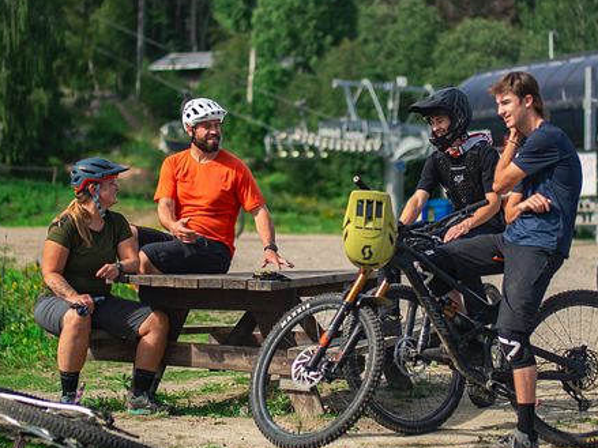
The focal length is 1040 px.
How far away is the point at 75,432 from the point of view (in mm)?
5022

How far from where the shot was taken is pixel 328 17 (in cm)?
6711

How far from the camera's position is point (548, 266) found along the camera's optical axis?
565 centimetres

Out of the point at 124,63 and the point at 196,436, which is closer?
the point at 196,436

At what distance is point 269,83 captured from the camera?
6448 centimetres

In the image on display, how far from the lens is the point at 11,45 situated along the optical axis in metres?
46.2

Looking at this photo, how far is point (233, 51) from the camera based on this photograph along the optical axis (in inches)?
2703

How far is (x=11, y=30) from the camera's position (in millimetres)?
46109

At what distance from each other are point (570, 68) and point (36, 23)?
23.8 metres

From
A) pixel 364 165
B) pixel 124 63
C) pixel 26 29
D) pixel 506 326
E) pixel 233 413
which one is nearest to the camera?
pixel 506 326

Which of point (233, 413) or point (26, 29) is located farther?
point (26, 29)

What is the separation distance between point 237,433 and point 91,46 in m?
60.4

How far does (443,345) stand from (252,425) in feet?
4.28

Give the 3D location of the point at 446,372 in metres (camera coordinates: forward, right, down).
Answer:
(6.28, 0.89, 0.90)

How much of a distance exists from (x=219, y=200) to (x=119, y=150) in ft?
183

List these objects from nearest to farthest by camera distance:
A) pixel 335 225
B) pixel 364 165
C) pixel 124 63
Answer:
1. pixel 335 225
2. pixel 364 165
3. pixel 124 63

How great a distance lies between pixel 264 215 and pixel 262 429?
1999 millimetres

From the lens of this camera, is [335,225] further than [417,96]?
No

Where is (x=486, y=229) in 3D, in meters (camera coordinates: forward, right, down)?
(6.71, 1.22, 0.04)

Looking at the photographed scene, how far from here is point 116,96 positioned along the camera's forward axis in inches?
2863

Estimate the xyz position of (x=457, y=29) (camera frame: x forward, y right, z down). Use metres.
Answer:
(62.09, 9.56, -11.79)

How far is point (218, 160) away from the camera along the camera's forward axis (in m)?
7.48

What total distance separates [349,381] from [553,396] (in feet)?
6.08
